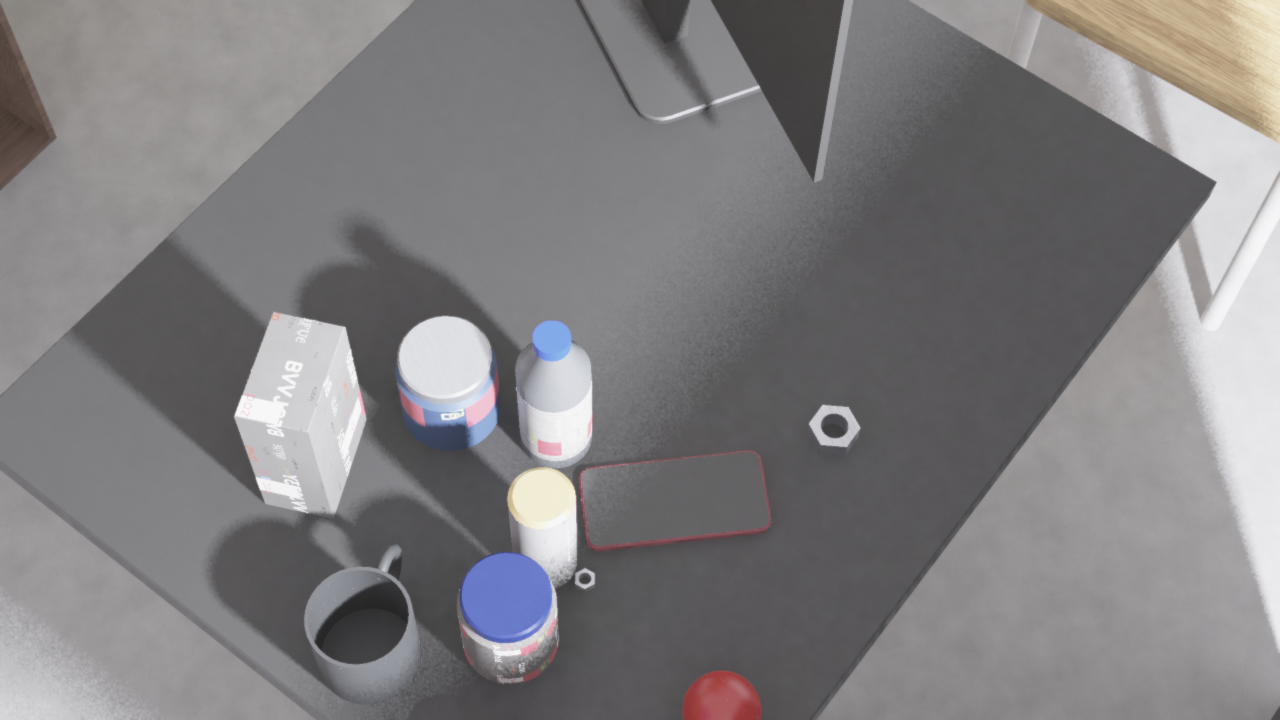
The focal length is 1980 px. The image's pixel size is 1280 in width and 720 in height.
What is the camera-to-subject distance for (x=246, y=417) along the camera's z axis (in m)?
1.541

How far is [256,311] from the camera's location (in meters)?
1.777

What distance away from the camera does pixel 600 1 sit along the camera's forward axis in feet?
6.360

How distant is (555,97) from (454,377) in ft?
1.239

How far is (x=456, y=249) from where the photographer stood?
1.811 metres

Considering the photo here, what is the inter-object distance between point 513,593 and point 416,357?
22.8 cm

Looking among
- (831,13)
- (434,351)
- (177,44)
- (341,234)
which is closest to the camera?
(831,13)

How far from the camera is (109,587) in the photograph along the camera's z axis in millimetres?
2570

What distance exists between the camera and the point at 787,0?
1.626 m

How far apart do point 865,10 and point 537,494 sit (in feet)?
2.213

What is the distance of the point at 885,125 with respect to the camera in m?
1.886

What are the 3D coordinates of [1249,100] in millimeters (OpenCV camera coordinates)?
(739, -315, 2406)

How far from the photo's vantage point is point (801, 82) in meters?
1.664

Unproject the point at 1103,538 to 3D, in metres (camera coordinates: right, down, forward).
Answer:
(0.614, 0.236, 2.627)

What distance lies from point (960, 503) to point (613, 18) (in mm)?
592

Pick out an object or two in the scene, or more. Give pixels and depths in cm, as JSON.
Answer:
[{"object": "nut", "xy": [838, 419], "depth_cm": 172.2}, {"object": "mug", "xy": [365, 631], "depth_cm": 162.9}]

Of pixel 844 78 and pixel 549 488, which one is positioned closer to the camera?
pixel 549 488

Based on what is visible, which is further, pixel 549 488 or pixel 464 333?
pixel 464 333
